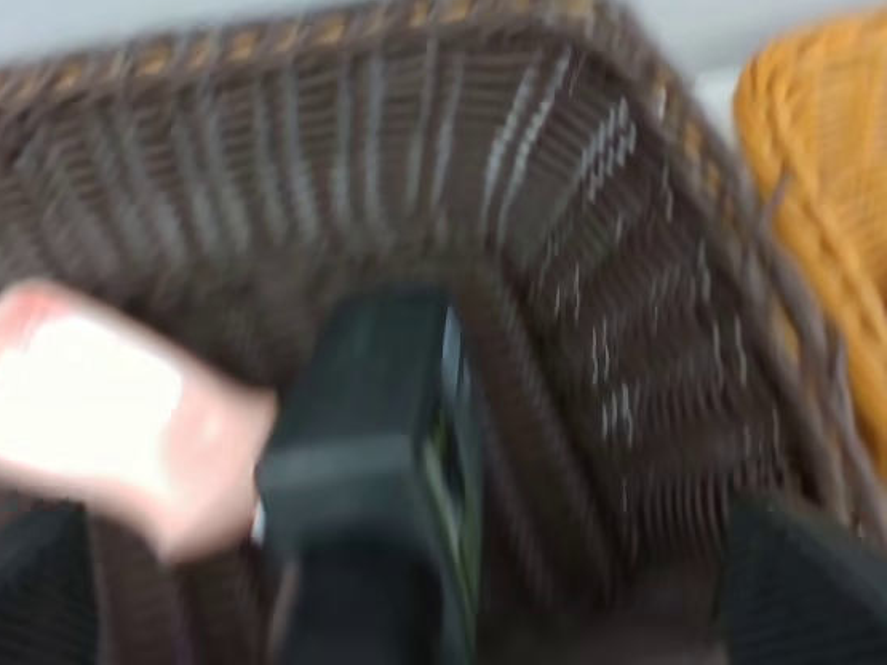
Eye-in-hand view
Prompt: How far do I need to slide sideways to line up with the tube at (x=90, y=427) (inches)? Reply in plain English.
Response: Laterally, the tube at (x=90, y=427) lies away from the gripper tips by 3.5 in to the left.

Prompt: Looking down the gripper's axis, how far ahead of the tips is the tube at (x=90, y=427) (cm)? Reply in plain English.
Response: The axial distance from the jaws to the tube at (x=90, y=427) is 14.9 cm.

